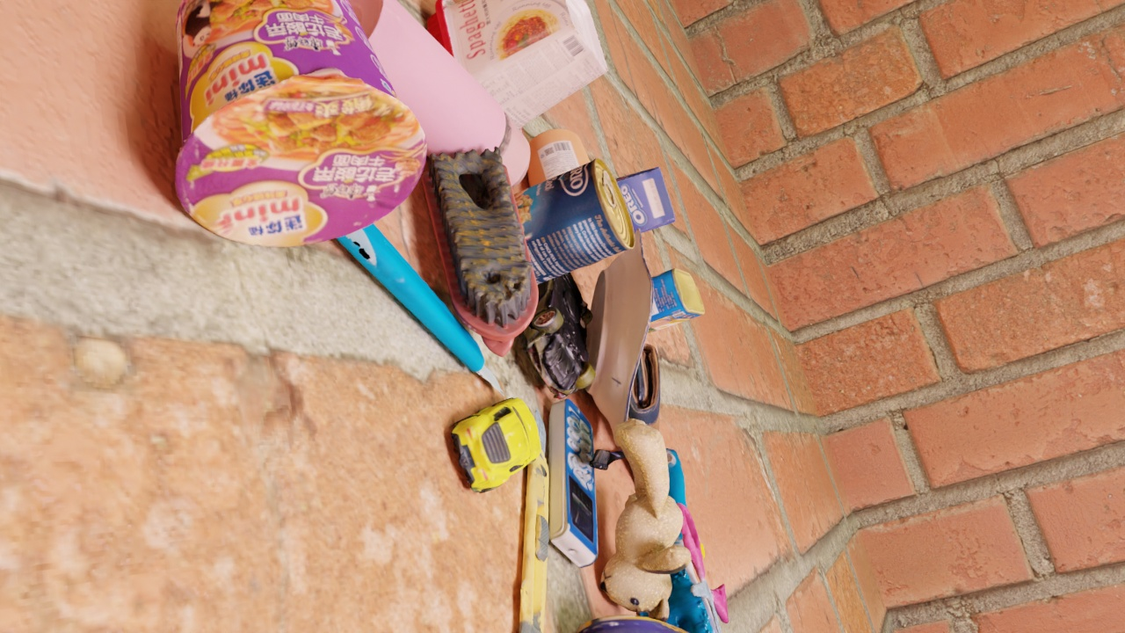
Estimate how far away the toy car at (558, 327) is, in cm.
67.7
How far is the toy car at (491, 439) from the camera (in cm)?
53.3
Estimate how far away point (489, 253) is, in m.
0.528
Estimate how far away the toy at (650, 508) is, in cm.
61.7
